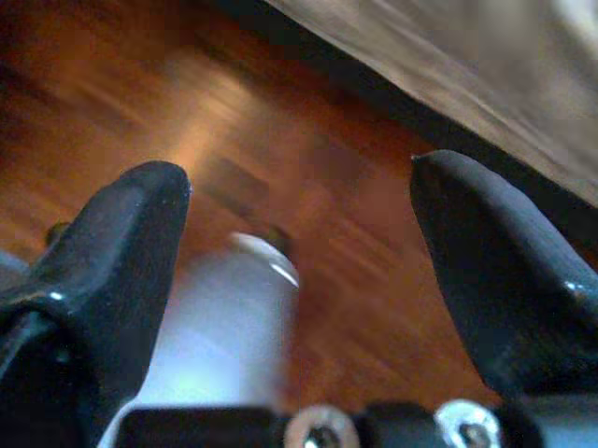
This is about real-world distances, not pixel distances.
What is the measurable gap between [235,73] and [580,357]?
2.101ft

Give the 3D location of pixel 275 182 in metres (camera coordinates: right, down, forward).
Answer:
(-0.034, -0.068, 0.647)

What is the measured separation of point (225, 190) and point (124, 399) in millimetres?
600

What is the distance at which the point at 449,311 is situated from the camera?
8.3 centimetres

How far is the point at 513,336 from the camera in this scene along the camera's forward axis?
64mm

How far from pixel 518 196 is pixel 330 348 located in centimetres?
66.7

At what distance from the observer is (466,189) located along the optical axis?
75 millimetres

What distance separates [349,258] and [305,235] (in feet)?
0.289

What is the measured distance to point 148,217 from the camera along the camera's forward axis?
0.230ft

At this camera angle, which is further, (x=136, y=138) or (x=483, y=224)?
(x=136, y=138)

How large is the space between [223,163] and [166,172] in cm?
57.7

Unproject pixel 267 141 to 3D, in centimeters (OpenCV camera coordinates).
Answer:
(-4.6, -13.7, 63.6)

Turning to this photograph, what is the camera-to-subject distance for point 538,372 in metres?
0.061

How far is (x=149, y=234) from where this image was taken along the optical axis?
7.0 centimetres

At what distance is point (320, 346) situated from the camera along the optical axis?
0.692 metres

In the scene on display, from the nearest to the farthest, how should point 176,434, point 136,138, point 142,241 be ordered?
point 176,434
point 142,241
point 136,138

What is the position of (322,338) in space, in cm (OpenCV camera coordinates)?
(5.1, 21.2, 68.9)

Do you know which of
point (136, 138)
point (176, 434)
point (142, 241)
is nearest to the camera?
point (176, 434)

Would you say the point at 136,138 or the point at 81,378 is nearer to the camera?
the point at 81,378

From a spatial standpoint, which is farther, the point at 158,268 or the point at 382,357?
the point at 382,357

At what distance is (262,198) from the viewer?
65.5 cm

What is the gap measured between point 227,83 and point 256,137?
0.329 ft

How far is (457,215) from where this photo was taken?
0.078 m
